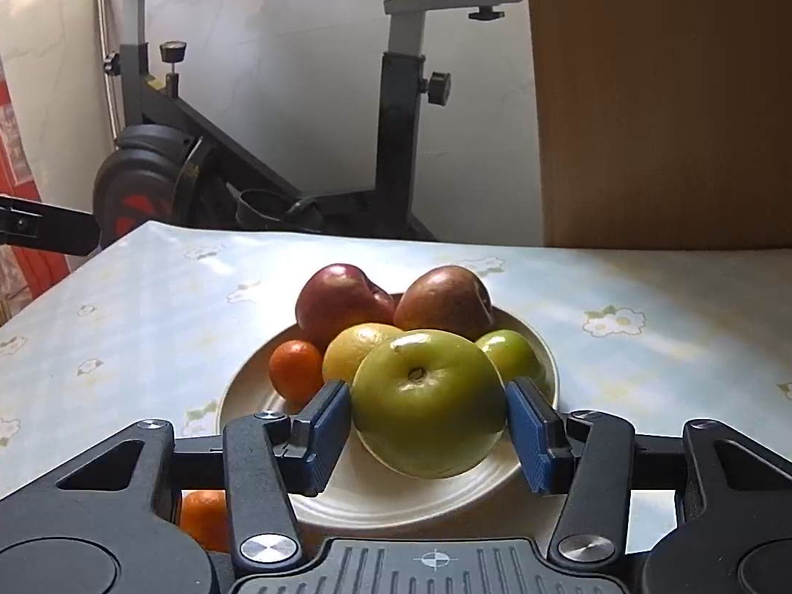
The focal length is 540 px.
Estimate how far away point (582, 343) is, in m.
0.35
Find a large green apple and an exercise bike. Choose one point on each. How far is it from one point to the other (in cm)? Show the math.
Large green apple: at (427, 396), depth ~ 13.1 cm
Exercise bike: at (174, 168), depth ~ 97.8 cm
Offset across the image ~ 54.9 cm
Depth offset = 97.8 - 13.1 = 84.7 cm
Total distance = sqrt(offset across the image**2 + depth offset**2) = sqrt(54.9**2 + 84.7**2) = 100.9 cm
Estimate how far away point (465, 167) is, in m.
1.13
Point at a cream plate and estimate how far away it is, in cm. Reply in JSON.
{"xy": [367, 497], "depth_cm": 25.6}
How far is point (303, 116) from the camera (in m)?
1.18
